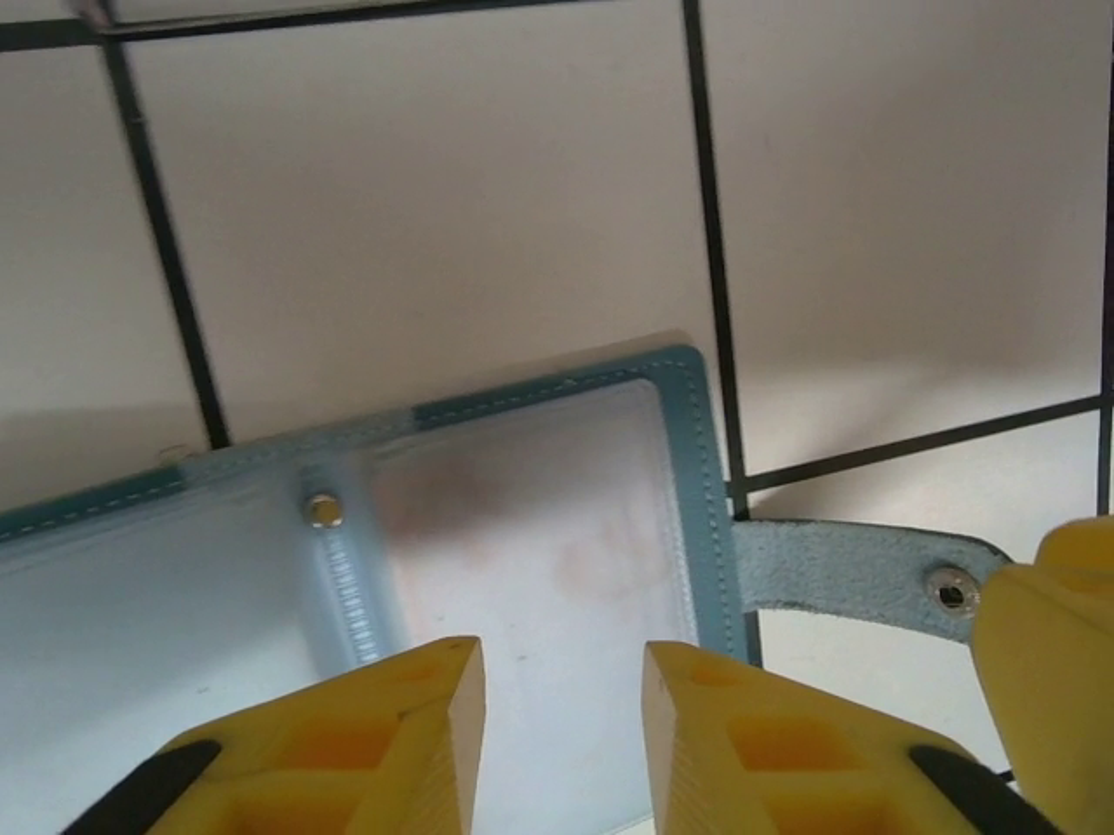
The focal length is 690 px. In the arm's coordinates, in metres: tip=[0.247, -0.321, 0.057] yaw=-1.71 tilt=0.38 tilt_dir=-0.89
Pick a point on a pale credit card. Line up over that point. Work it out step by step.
Pale credit card: at (540, 522)
Spot straight below the gripper: (499, 548)
Offset right in the image ≈ 0.008 m
Offset up in the image ≈ 0.005 m
Image right, in the arm's axes = (cos(yaw), sin(yaw)) = (cos(-1.71), sin(-1.71)) = (-0.139, -0.990)
Image up, in the arm's axes = (-sin(yaw), cos(yaw)) = (0.990, -0.139)
Move = offset right × image right + offset up × image up = 0.008 × (-0.139, -0.990) + 0.005 × (0.990, -0.139) = (0.004, -0.009) m
Goal = tip + move = (0.247, -0.321) + (0.004, -0.009) = (0.251, -0.330) m
Length of the move = √(0.004² + (-0.009)²) = 0.010 m
Lined up to begin with (within 0.02 m)? 0.010 < 0.02, so yes
